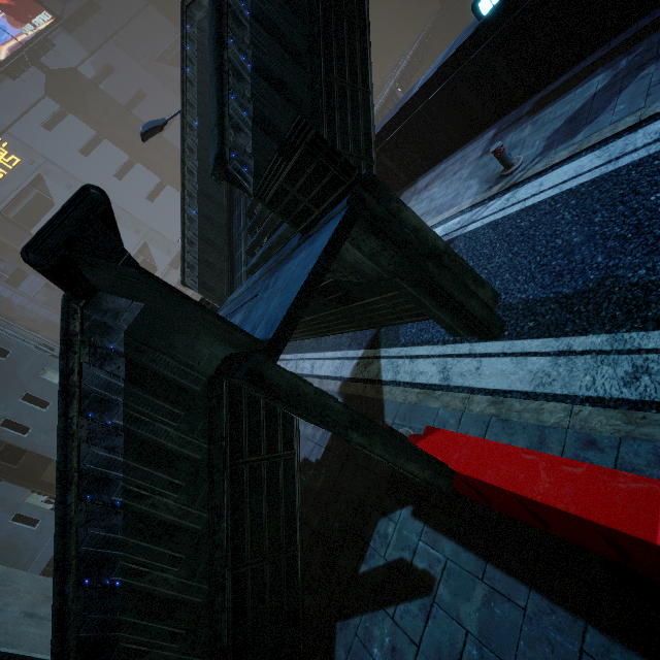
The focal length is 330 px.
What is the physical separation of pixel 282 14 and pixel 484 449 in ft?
14.2

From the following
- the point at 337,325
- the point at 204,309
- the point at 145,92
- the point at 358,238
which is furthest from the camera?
the point at 145,92

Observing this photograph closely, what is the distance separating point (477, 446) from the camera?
9.43 ft

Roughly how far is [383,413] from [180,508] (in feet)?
12.7

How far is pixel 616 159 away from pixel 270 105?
496 centimetres

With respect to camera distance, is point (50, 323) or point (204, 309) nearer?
point (204, 309)

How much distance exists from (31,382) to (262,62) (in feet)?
73.0

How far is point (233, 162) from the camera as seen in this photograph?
105 inches

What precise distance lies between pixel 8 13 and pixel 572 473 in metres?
92.0

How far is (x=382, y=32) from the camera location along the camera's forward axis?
57812mm

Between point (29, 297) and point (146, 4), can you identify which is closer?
point (29, 297)

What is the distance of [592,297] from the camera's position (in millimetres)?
3838

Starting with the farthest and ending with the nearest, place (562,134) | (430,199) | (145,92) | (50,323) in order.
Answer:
(145,92) → (50,323) → (430,199) → (562,134)

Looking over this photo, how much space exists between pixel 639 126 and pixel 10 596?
60.5ft

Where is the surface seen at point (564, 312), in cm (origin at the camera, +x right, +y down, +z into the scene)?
(285, -21, 402)

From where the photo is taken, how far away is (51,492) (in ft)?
69.0

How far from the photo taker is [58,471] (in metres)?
1.91

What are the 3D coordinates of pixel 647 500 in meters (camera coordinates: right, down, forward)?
(1.78, 0.96, 1.86)

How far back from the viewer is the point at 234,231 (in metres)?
6.36

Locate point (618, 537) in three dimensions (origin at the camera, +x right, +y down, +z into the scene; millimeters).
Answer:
(1779, 1283, 2037)

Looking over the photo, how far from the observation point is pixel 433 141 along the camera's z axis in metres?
9.92

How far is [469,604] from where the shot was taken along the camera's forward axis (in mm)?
3076

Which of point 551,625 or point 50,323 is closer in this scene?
point 551,625
